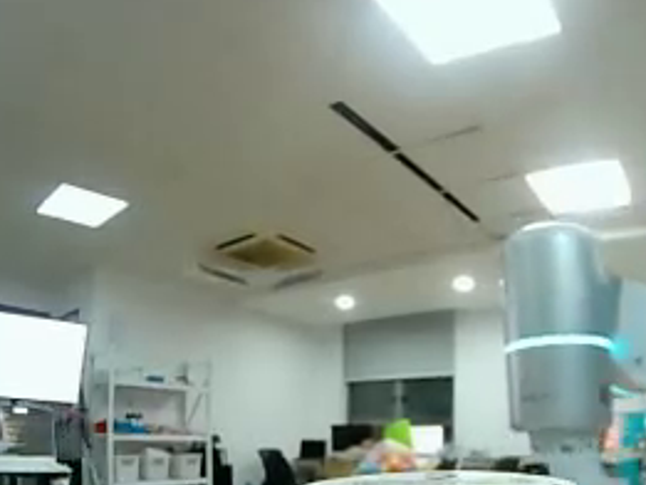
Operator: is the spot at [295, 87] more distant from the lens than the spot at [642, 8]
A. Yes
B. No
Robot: A. Yes
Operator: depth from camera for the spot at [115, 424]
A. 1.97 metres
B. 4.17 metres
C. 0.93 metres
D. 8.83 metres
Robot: B. 4.17 metres
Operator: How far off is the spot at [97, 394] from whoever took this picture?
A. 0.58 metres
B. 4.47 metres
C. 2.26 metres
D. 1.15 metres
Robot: B. 4.47 metres
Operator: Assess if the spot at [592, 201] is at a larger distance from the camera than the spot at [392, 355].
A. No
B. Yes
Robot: A. No
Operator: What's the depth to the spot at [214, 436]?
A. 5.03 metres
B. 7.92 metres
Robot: A. 5.03 metres
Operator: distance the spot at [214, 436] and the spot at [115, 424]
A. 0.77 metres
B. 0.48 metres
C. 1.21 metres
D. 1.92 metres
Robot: C. 1.21 metres
